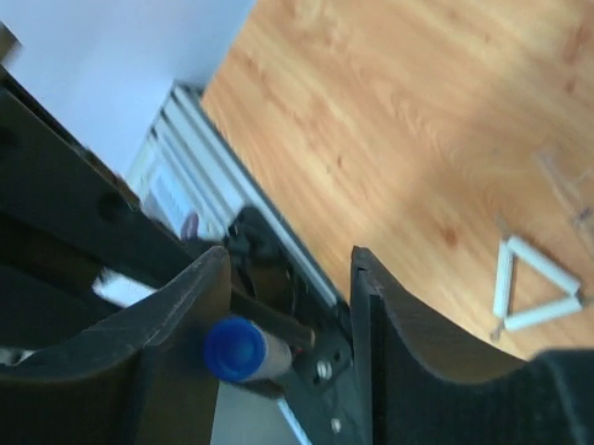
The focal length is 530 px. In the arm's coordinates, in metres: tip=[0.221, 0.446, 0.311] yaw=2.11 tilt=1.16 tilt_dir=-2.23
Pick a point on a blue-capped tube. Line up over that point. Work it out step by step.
Blue-capped tube: at (234, 349)
Spot straight below the gripper: (570, 267)
Offset right in the image ≈ 0.015 m, ignoring height (the point only appears left of the landing spot because of the viewpoint)
Offset up in the image ≈ -0.020 m
Image right, in the arm's axes = (cos(yaw), sin(yaw)) = (cos(2.11), sin(2.11)) = (-0.513, 0.858)
Image up, in the arm's axes = (-sin(yaw), cos(yaw)) = (-0.858, -0.513)
Move = offset right · image right + offset up · image up = 0.015 · (-0.513, 0.858) + (-0.020) · (-0.858, -0.513) = (0.009, 0.023) m
Target = tip + move = (0.221, 0.446) + (0.009, 0.023) = (0.230, 0.469) m
Distance to move = √(0.009² + 0.023²) = 0.025 m
Lined up before moving (within 0.02 m)? 0.025 ≥ 0.02, so no
